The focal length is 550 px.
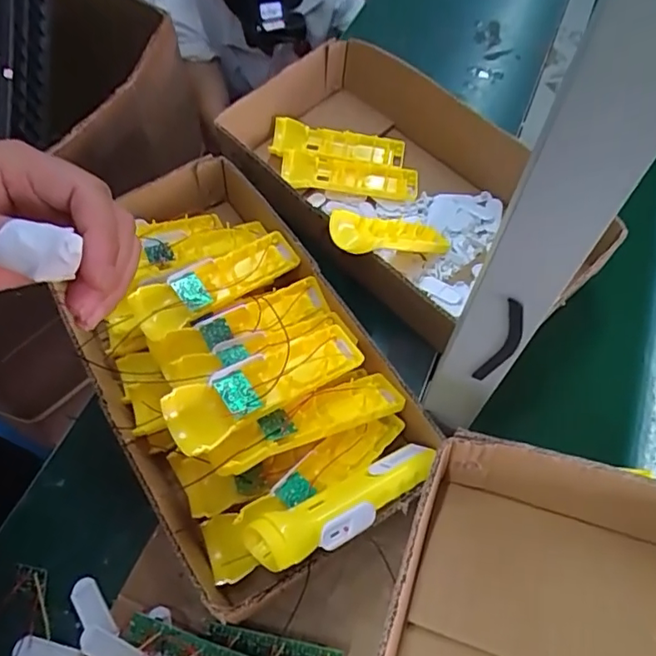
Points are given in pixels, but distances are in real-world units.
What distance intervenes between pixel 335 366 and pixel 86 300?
0.258 metres

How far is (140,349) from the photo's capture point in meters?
0.525

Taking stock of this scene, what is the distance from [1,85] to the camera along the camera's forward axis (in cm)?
65.8

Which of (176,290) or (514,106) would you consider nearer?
(176,290)

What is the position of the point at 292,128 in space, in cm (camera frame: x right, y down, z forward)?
(-4.2, -23.8, 66.1)

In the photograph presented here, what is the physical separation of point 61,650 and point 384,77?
63.0 centimetres

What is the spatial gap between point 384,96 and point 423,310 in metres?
0.293

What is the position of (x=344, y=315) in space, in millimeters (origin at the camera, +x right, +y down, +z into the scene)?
(15, -12, 511)

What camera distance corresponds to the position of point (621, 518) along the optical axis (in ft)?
1.202

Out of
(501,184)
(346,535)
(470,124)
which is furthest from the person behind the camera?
(501,184)

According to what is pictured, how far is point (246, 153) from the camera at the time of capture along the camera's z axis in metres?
0.588

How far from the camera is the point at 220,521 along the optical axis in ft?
1.502

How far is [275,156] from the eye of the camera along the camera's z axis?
26.44 inches

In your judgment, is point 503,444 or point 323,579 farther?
point 323,579

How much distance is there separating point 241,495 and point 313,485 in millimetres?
61

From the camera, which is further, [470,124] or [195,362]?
[470,124]

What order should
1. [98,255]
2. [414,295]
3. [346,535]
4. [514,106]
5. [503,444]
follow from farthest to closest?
[514,106], [414,295], [346,535], [503,444], [98,255]

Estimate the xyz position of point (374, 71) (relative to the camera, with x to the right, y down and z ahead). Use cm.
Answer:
(5.2, -29.1, 62.8)

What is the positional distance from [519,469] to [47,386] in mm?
746

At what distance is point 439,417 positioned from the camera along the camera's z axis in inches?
18.11

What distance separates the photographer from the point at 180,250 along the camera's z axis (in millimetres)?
563

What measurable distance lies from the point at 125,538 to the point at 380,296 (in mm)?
328

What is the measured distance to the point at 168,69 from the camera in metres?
0.814
